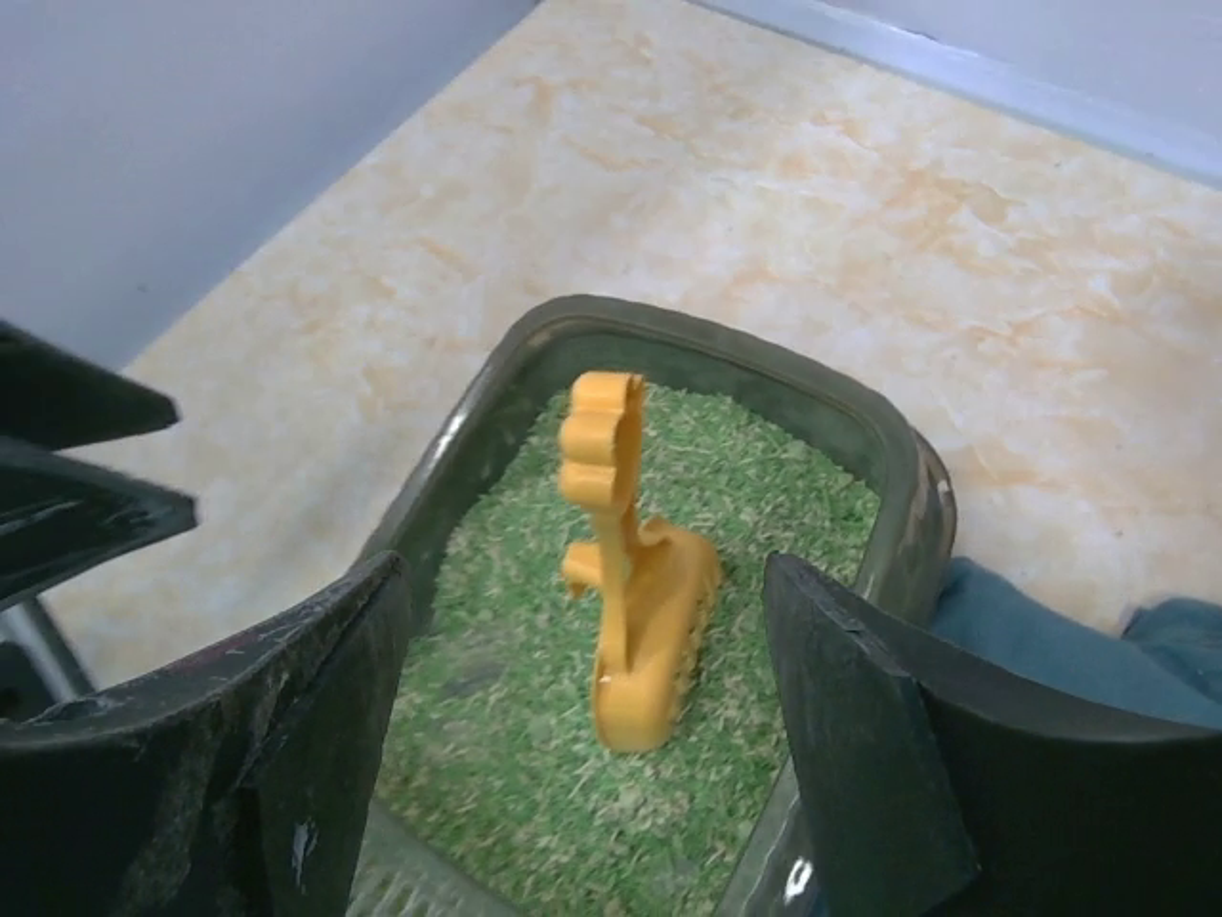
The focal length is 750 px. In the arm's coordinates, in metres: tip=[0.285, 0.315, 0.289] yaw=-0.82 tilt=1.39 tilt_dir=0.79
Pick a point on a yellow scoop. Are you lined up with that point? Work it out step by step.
Yellow scoop: pixel (655, 572)
Going straight down, the gripper lands at: (701, 750)
Error right in the picture ≈ -0.008 m
Error up in the picture ≈ 0.058 m
Picture right, in the arm's axes = (cos(yaw), sin(yaw)) = (cos(-0.82), sin(-0.82)) = (0.682, -0.731)
Picture up, in the arm's axes = (-sin(yaw), cos(yaw)) = (0.731, 0.682)
Move = error right · picture right + error up · picture up = -0.008 · (0.682, -0.731) + 0.058 · (0.731, 0.682) = (0.037, 0.045) m
Target = tip + move = (0.285, 0.315) + (0.037, 0.045) = (0.322, 0.360) m
Distance to move = √(0.037² + 0.045²) = 0.058 m
Lined up (within 0.02 m)? 0.058 ≥ 0.02, so no
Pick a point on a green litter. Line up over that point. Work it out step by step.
Green litter: pixel (575, 830)
Going straight down, the gripper lands at: (701, 750)
Error right in the picture ≈ -0.064 m
Error up in the picture ≈ -0.033 m
Picture right, in the arm's axes = (cos(yaw), sin(yaw)) = (cos(-0.82), sin(-0.82)) = (0.682, -0.731)
Picture up, in the arm's axes = (-sin(yaw), cos(yaw)) = (0.731, 0.682)
Move = error right · picture right + error up · picture up = -0.064 · (0.682, -0.731) + (-0.033) · (0.731, 0.682) = (-0.068, 0.024) m
Target = tip + move = (0.285, 0.315) + (-0.068, 0.024) = (0.217, 0.339) m
Distance to move = √((-0.068)² + 0.024²) = 0.072 m
Already lined up (within 0.02 m)? 0.072 ≥ 0.02, so no
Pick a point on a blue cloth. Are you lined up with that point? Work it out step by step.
Blue cloth: pixel (1159, 669)
Going straight down, the gripper lands at: (701, 750)
Error right in the picture ≈ 0.195 m
Error up in the picture ≈ 0.022 m
Picture right, in the arm's axes = (cos(yaw), sin(yaw)) = (cos(-0.82), sin(-0.82)) = (0.682, -0.731)
Picture up, in the arm's axes = (-sin(yaw), cos(yaw)) = (0.731, 0.682)
Move = error right · picture right + error up · picture up = 0.195 · (0.682, -0.731) + 0.022 · (0.731, 0.682) = (0.149, -0.128) m
Target = tip + move = (0.285, 0.315) + (0.149, -0.128) = (0.434, 0.187) m
Distance to move = √(0.149² + (-0.128)²) = 0.196 m
Lined up (within 0.02 m)? 0.196 ≥ 0.02, so no
